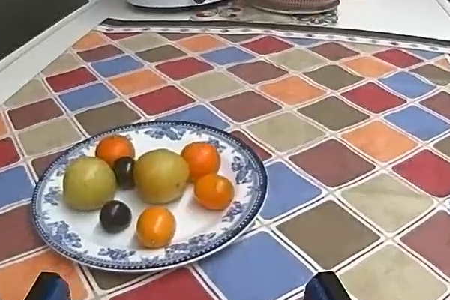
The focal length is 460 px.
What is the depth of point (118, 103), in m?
0.599
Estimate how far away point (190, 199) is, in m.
0.418
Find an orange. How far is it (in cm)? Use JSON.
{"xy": [215, 193], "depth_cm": 39.3}
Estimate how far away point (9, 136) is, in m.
0.547
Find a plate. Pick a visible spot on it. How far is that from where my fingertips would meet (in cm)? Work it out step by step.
Where the fingertips would meet: pixel (190, 283), depth ~ 12.9 cm
Plate: pixel (77, 236), depth ~ 37.6 cm
Forward = object depth - fingertip depth = 37.6 - 12.9 = 24.7 cm
Right of the fingertips ~ -9.3 cm
Down from the fingertips ~ 3.1 cm
Total distance = sqrt(forward**2 + right**2 + down**2) = sqrt(24.7**2 + (-9.3)**2 + 3.1**2) = 26.6 cm
